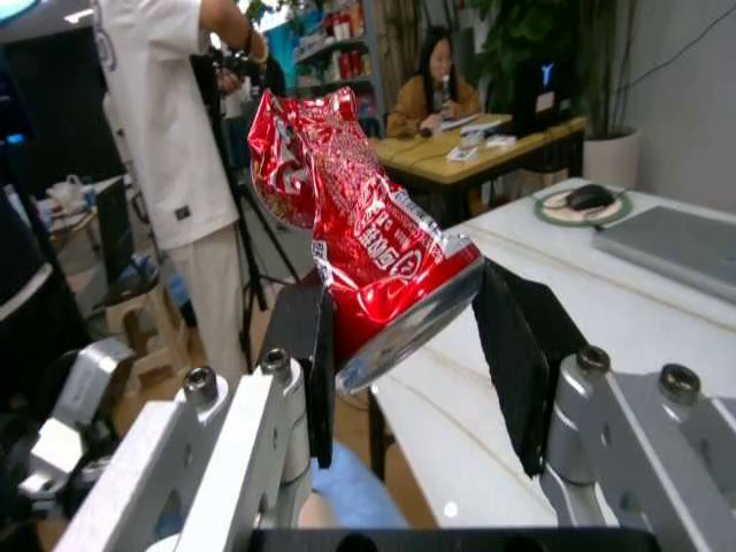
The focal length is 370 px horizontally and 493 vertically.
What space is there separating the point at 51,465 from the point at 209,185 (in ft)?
3.549

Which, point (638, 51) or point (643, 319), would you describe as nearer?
point (643, 319)

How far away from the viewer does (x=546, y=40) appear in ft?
7.906

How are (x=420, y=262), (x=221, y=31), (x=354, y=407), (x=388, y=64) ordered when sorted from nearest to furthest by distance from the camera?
(x=420, y=262)
(x=221, y=31)
(x=354, y=407)
(x=388, y=64)

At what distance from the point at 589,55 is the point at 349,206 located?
2817 mm

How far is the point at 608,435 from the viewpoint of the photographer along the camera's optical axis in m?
0.074

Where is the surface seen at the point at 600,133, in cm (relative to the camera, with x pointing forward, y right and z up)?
(247.3, 156.7, 71.2)

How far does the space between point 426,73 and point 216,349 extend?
1721mm

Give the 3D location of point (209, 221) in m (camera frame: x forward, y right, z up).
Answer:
(1.240, -0.524, 0.137)

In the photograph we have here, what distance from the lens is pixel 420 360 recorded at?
61.9 centimetres

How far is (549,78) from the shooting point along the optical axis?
1.650 metres

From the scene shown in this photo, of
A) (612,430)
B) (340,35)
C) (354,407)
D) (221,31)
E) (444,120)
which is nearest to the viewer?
(612,430)

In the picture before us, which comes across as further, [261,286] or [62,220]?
[62,220]

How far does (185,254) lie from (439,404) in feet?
3.401

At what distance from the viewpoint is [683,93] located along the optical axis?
7.182ft

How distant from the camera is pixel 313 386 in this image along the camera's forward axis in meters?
0.092

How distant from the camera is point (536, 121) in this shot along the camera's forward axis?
1701mm

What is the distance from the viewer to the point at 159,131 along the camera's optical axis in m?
1.133

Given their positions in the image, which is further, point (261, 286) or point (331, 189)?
point (261, 286)

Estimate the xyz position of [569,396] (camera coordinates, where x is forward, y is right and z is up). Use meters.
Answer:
(0.082, 0.045, -0.020)

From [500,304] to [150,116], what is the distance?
1272 mm

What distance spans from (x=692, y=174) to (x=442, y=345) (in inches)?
98.36

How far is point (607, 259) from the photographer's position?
0.728 meters
